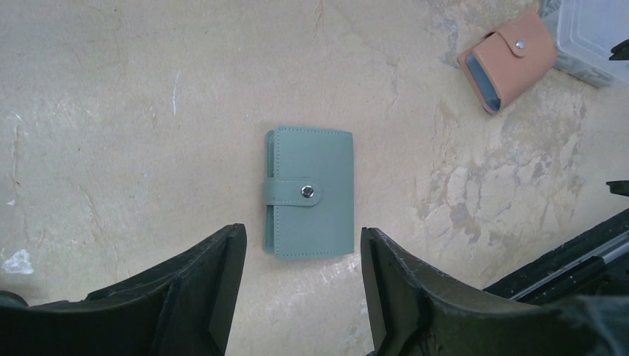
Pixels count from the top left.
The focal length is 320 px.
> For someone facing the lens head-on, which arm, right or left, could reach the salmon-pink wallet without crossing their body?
left
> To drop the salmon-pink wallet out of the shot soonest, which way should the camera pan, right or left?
left
